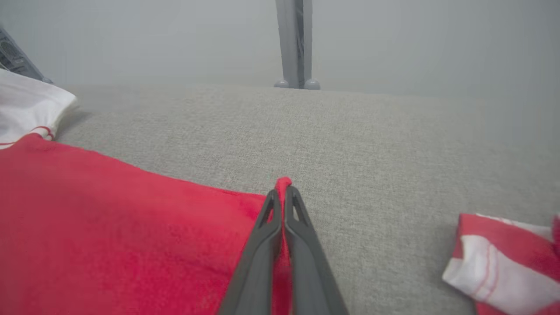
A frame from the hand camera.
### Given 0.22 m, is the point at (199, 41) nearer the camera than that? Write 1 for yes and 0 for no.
0

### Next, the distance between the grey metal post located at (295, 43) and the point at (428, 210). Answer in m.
Roughly 0.475 m.

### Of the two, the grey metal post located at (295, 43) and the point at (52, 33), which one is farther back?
The point at (52, 33).

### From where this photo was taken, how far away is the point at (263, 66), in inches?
Roughly 20.8 in.

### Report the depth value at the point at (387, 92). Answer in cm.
Roughly 49.1 cm.

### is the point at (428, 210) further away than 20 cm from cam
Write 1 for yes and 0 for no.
0

